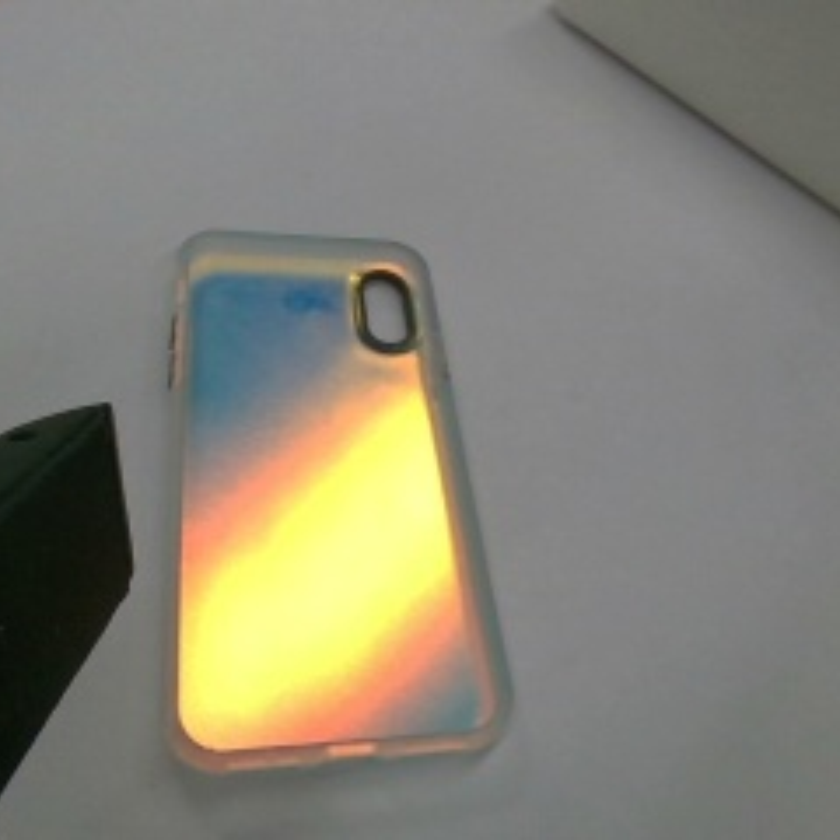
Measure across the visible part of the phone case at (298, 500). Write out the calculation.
Real span ≈ 7.2 cm
Opposite edges: (183, 500), (470, 500)
Apparent span = 470 - 183 = 287 px
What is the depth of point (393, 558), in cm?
18.6
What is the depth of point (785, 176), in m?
0.333
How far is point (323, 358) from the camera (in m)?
0.216
